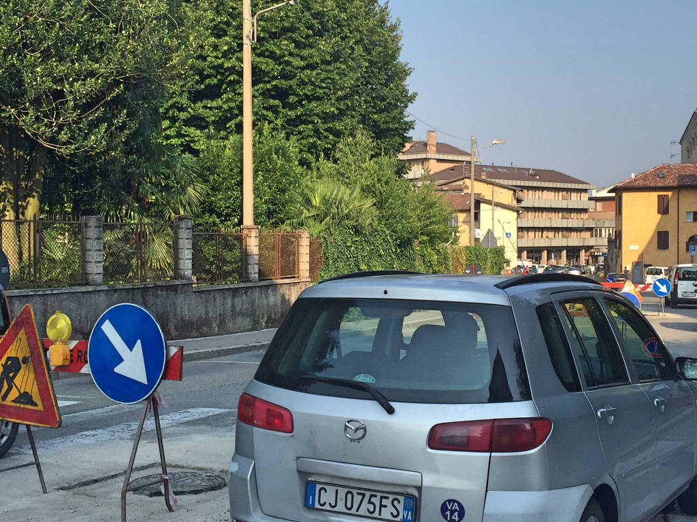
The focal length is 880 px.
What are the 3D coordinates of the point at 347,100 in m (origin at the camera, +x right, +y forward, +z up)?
(-0.04, 36.91, 6.69)

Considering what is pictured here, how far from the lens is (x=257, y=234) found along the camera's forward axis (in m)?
22.6

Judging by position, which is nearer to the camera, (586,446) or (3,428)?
(586,446)

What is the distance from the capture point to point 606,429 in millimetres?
3965

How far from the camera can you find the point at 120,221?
21.8 metres

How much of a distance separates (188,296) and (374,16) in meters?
27.7

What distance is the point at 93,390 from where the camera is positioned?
479 inches

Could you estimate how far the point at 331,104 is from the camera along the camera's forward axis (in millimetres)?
35469

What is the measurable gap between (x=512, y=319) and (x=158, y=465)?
4127mm

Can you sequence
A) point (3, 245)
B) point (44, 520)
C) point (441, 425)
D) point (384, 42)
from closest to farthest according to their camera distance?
point (441, 425) < point (44, 520) < point (3, 245) < point (384, 42)

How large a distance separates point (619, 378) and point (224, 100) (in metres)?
30.7

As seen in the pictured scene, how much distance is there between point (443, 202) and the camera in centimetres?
3953

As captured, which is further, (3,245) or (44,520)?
(3,245)

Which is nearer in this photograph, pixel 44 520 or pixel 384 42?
pixel 44 520

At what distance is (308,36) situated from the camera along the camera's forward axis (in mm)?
35625

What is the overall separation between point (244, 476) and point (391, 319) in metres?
0.99

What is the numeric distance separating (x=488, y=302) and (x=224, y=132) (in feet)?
101

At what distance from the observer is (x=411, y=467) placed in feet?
11.5

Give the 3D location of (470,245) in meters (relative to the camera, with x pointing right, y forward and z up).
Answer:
(7.40, 53.50, 0.97)

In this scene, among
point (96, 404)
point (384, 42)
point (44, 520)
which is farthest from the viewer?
point (384, 42)

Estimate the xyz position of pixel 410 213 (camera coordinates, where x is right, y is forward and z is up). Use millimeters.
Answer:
(2468, 35406, 1895)

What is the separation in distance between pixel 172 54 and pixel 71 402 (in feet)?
37.0

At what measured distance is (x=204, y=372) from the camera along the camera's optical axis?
47.1 feet
